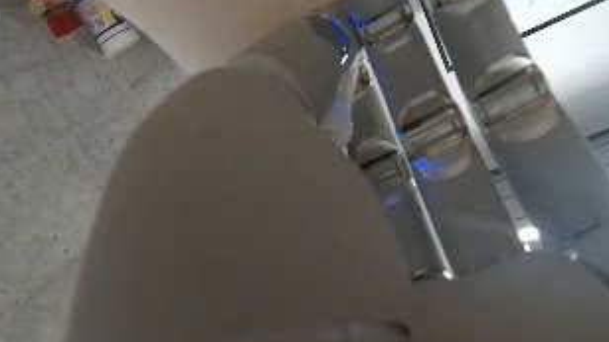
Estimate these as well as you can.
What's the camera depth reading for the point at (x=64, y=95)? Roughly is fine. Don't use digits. one hundred eight centimetres
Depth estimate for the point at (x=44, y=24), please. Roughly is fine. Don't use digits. one hundred ten centimetres
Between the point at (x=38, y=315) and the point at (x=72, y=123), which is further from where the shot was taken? the point at (x=72, y=123)
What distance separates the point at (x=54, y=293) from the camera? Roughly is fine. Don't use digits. ninety centimetres
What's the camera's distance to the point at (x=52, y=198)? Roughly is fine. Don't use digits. ninety-six centimetres
